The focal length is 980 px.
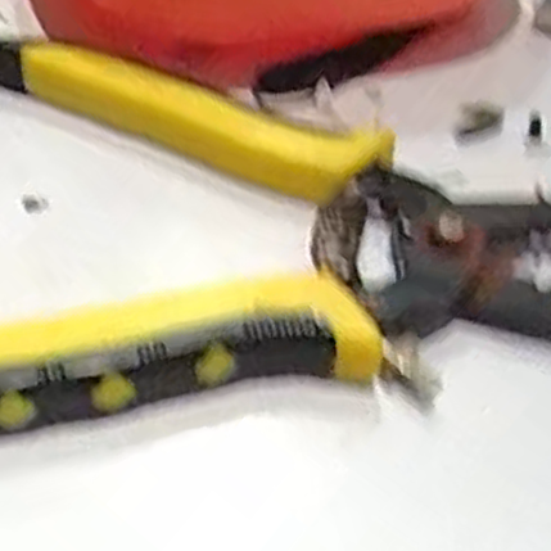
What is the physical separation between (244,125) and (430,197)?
0.147ft

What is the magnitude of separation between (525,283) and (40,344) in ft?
0.314

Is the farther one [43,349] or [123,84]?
[123,84]

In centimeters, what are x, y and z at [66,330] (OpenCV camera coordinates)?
(-3.6, 1.0, 16.9)

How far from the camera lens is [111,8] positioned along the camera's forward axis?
0.903 feet

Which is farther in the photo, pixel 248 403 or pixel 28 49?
pixel 28 49

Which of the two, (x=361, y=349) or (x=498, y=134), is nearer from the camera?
(x=361, y=349)

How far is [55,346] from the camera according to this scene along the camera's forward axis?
0.167 m

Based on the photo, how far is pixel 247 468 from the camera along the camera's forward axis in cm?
17.0

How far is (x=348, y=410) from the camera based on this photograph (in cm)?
17.7

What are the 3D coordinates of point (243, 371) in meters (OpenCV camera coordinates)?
(-0.006, 0.017, 0.175)

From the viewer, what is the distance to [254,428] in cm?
17.4

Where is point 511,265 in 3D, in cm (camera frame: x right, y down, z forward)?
(4.8, -0.2, 19.9)

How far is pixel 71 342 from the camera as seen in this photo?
0.168 metres

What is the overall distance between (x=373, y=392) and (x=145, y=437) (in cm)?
4.2

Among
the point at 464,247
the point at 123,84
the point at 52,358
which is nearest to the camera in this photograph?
the point at 52,358

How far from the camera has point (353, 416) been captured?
0.176 m

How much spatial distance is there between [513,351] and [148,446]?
0.235 ft

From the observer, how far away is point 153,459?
0.169 metres

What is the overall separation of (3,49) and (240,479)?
132 mm

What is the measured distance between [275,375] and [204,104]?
3.01 inches

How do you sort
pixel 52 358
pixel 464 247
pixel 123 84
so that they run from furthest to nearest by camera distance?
pixel 123 84 → pixel 464 247 → pixel 52 358

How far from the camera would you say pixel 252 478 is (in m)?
0.169
